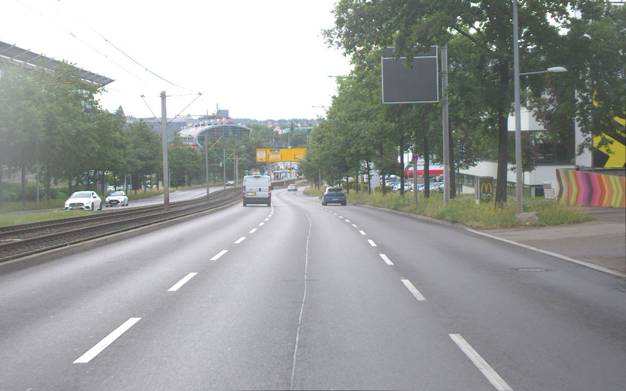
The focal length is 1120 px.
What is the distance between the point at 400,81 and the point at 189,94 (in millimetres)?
24903

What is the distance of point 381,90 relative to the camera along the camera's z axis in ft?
189

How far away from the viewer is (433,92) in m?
47.8

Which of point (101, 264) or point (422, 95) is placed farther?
point (422, 95)

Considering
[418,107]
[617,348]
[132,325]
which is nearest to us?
[617,348]

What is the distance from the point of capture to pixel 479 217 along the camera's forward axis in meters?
36.5

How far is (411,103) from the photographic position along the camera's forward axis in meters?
47.7

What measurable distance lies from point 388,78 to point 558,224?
63.6ft

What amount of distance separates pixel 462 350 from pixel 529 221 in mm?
23684

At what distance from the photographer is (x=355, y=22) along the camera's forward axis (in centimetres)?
3850

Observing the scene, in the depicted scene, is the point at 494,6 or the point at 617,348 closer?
the point at 617,348

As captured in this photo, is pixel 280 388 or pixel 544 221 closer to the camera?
pixel 280 388

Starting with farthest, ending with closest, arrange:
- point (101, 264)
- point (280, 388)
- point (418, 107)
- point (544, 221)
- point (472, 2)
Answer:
1. point (418, 107)
2. point (472, 2)
3. point (544, 221)
4. point (101, 264)
5. point (280, 388)

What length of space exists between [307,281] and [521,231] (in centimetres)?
1584

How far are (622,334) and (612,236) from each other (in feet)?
51.0

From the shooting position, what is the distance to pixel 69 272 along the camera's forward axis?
1786 centimetres

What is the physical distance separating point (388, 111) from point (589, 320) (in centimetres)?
4613

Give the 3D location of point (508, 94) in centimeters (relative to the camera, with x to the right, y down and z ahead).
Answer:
(672, -329, 3789)

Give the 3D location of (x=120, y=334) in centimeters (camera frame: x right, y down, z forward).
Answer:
(-184, 138, 1081)

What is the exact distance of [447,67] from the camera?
47750 mm

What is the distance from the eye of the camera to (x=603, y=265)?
63.0 feet

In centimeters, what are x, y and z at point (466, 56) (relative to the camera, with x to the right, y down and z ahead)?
(699, -603, 5018)

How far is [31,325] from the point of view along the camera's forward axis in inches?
456
